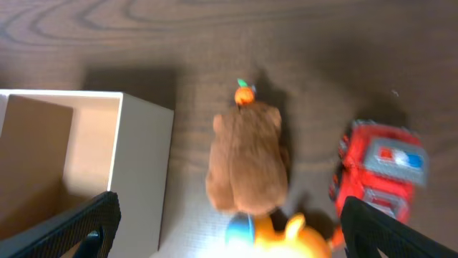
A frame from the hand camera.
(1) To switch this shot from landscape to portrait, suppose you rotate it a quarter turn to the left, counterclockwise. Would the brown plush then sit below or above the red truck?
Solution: below
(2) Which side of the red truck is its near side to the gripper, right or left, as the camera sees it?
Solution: left
